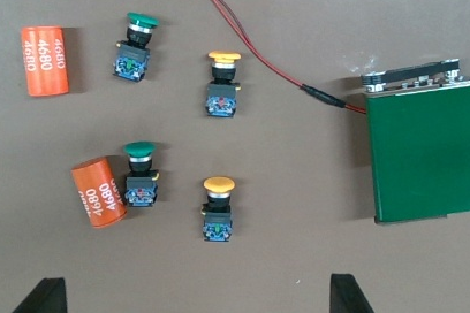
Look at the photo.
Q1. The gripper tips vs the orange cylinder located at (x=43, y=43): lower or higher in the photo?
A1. lower

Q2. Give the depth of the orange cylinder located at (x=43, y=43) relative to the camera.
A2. about 51.7 cm

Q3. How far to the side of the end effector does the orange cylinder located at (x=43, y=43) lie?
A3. 20.7 cm left

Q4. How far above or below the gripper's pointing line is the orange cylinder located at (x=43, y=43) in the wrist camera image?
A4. 11.8 cm up

